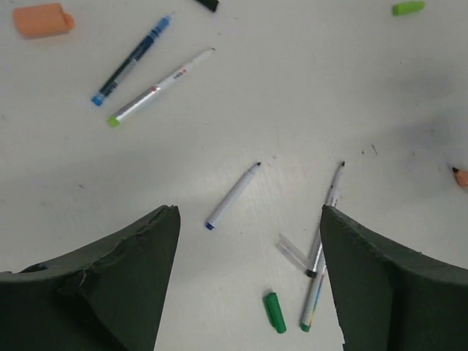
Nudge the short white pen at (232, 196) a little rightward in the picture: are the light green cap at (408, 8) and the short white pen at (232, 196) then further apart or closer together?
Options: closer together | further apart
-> closer together
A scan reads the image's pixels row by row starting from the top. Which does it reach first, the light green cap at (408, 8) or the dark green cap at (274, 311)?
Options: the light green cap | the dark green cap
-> the light green cap
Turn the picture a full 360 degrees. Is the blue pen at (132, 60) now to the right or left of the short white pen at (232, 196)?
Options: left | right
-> left
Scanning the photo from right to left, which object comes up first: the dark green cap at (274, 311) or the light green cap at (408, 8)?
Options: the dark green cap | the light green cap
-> the light green cap
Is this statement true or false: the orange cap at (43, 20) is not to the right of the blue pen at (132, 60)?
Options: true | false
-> true
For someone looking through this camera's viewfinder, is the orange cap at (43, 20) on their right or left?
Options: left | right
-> left
